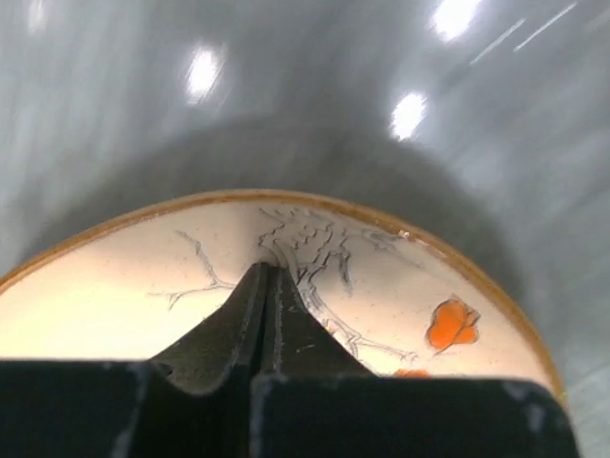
[request] What's the camera's distance to point (399, 114)? Roughly is fine. Reply in plain English.
[reply] Roughly 13 cm.
[request] distance camera point (325, 259)
Roughly is fine. Reply in plain English.
[reply] About 14 cm.
[request] Point (522, 351) — depth? Roughly is fine. Reply in plain English.
[reply] Roughly 15 cm.
